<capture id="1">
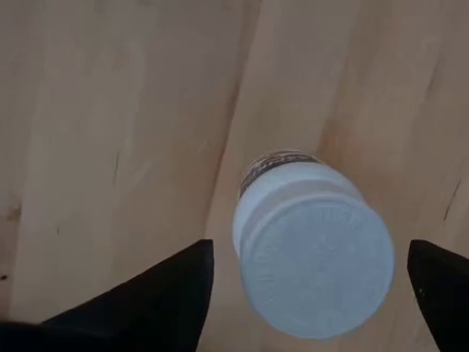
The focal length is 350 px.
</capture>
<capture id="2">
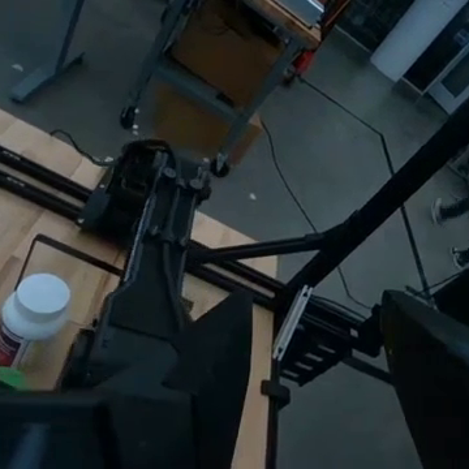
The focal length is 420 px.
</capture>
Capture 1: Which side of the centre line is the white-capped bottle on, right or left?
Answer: right
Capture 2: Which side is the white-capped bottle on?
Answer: left
